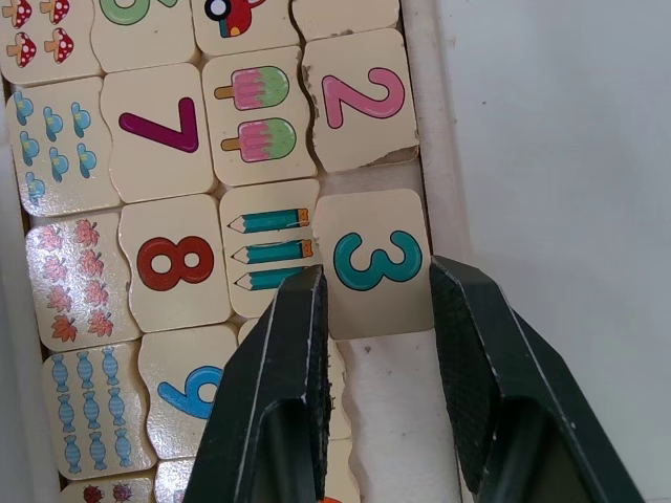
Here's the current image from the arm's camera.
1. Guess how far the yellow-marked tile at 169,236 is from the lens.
The camera is 11.2cm from the yellow-marked tile at 169,236.
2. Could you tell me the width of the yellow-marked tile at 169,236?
The yellow-marked tile at 169,236: about 2.6cm.
